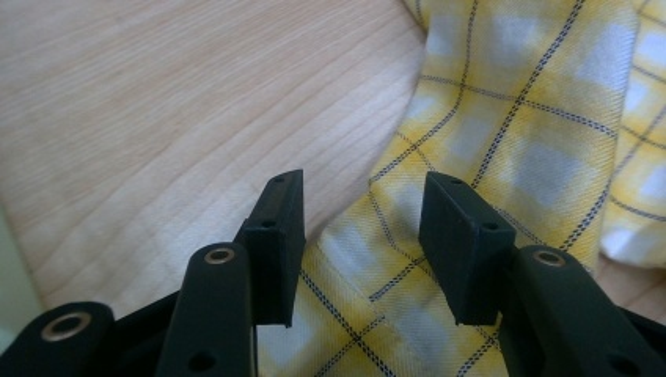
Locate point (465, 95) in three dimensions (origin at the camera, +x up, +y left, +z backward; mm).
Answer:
(35, -49, -126)

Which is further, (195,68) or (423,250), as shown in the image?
(195,68)

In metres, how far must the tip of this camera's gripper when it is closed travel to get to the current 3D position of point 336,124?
0.035

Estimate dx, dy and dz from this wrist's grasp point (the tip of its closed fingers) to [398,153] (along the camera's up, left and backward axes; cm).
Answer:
(2.0, -1.3, -0.7)

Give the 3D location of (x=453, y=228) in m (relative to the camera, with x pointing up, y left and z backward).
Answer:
(-0.009, -0.029, -0.081)

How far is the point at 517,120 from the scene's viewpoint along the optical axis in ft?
0.382

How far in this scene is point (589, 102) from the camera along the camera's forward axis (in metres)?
0.103

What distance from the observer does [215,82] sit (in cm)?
13.7

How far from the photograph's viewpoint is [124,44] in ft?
0.482

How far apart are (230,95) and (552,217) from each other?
118mm

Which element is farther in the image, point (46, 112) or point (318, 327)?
point (46, 112)

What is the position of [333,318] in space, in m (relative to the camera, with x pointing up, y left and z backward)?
(-0.034, 0.000, -0.088)

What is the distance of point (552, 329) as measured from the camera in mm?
53

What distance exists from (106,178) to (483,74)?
143 millimetres

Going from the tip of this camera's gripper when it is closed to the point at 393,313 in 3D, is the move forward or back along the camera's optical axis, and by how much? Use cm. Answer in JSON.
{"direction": "back", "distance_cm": 2.5}

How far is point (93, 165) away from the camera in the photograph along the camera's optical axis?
125mm

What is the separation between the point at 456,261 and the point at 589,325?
29 millimetres

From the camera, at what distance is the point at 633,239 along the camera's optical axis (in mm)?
108

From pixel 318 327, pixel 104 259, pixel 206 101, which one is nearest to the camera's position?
pixel 318 327

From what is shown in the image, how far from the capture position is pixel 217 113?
13.1 centimetres

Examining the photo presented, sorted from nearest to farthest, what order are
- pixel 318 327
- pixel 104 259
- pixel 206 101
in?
1. pixel 318 327
2. pixel 104 259
3. pixel 206 101

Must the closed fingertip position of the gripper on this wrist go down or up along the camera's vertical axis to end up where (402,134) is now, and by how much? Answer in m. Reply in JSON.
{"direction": "up", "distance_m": 0.028}

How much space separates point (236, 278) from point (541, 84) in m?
0.112

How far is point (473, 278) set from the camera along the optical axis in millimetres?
73

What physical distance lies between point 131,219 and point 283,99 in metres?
0.069

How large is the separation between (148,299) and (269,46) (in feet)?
0.350

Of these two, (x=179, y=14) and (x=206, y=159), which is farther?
(x=179, y=14)
